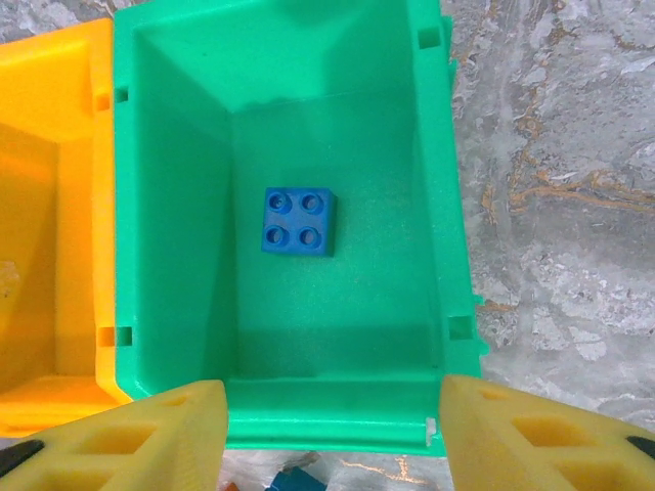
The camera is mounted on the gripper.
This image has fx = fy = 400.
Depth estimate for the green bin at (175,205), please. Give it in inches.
Around 6.5 in.

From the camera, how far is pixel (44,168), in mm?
Looks like 239 mm.

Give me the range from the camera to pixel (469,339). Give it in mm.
114 mm or so.

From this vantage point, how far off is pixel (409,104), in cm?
Roughly 19.8 cm from the viewpoint.

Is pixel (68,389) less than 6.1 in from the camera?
No.

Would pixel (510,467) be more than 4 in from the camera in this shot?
No.

